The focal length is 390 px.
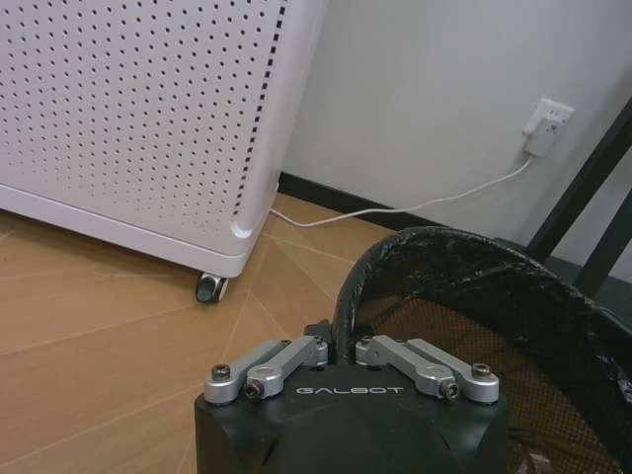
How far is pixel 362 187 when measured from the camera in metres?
1.024

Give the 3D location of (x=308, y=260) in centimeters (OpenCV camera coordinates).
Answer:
(-1.7, 3.7, 82.5)

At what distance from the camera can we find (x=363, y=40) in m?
0.857

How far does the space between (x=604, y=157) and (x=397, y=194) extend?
0.452 metres

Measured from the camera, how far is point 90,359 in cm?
48.7

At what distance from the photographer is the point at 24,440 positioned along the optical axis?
15.48 inches

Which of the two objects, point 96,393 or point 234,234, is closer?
point 96,393

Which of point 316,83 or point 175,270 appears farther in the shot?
point 316,83

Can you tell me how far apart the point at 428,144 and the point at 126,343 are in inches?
30.70

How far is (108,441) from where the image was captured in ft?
1.365

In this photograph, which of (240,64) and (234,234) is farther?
(234,234)

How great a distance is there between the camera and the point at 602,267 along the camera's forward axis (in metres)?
0.741

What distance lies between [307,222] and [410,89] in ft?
1.289

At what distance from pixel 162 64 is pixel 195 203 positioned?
0.181 metres

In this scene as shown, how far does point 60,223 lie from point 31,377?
23.8 centimetres

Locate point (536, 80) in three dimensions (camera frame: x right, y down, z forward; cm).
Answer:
(49.3, -36.4, 86.2)

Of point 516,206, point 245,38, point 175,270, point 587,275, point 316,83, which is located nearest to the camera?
point 245,38

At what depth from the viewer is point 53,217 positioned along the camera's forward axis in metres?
0.581

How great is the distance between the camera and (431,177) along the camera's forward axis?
993 millimetres

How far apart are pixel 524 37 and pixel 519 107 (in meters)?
0.146

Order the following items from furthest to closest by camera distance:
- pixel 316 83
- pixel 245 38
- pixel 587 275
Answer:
pixel 316 83 → pixel 587 275 → pixel 245 38

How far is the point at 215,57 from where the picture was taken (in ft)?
1.484

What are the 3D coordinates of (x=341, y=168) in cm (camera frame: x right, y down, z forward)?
(6.4, -19.2, 100.4)
